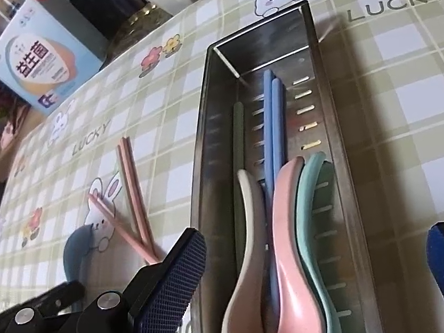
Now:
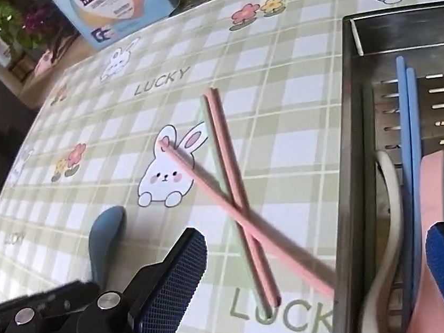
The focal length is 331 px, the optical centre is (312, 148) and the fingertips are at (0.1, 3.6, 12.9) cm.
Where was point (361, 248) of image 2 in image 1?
[232, 267]
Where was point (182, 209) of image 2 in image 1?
[109, 252]
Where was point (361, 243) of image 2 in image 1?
[232, 262]
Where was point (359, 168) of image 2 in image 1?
[228, 190]
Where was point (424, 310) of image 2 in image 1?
[287, 321]
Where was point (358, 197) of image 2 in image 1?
[226, 218]
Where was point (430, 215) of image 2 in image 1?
[279, 226]
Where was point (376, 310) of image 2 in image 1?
[229, 325]
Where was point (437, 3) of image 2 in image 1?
[290, 7]
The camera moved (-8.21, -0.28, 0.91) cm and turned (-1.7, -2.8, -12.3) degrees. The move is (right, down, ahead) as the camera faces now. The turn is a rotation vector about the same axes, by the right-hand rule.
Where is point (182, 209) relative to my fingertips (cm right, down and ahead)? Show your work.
In image 1: (109, 252)
Lens distortion: too large to triangulate
Depth ≈ 25.4 cm
Right of the camera ≈ -10.7 cm
Down from the camera ≈ 5.0 cm
From the fingertips = (right, down, depth) − fingertips = (-10.7, 5.0, 25.4) − (0.1, 3.6, 12.9) = (-10.8, 1.4, 12.5) cm
If I closed now, would that point be between the fingertips? no
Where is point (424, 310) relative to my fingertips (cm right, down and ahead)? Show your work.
In image 1: (287, 321)
Lens distortion: too large to triangulate
Depth ≈ 14.9 cm
Right of the camera ≈ 5.8 cm
Down from the camera ≈ 8.3 cm
From the fingertips = (right, down, depth) − fingertips = (5.8, 8.3, 14.9) − (0.1, 3.6, 12.9) = (5.7, 4.7, 2.0) cm
If I closed now, would that point be between the fingertips? no
